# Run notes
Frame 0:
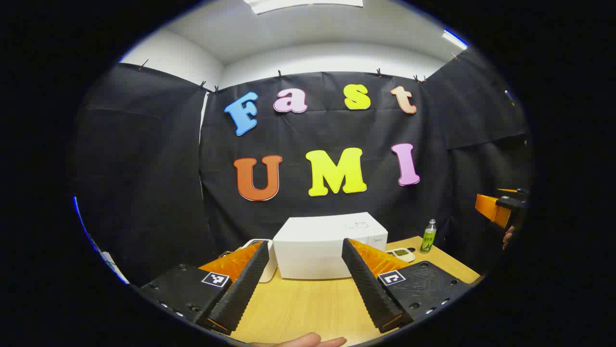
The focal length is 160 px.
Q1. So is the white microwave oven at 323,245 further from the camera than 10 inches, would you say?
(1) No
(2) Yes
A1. 2

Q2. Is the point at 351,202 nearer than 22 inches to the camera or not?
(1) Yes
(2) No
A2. 2

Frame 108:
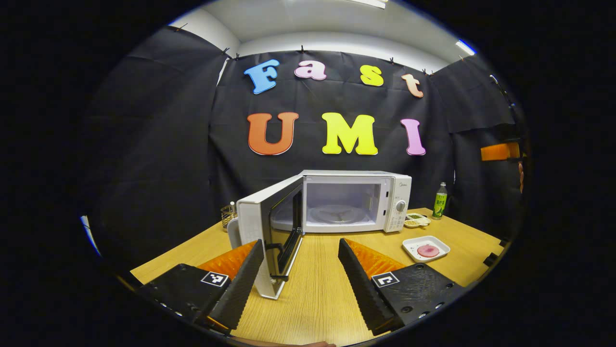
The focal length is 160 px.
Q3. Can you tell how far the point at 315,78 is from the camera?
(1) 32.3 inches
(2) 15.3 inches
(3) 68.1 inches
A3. 1

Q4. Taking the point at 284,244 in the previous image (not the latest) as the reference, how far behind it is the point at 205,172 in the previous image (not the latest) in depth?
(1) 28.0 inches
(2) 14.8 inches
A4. 2

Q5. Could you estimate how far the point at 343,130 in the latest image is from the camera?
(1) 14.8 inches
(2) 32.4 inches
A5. 2

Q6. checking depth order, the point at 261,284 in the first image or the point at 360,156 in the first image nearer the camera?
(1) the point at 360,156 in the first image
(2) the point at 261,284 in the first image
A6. 2

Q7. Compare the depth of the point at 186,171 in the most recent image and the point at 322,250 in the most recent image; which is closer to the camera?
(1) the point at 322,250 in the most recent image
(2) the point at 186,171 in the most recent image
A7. 1

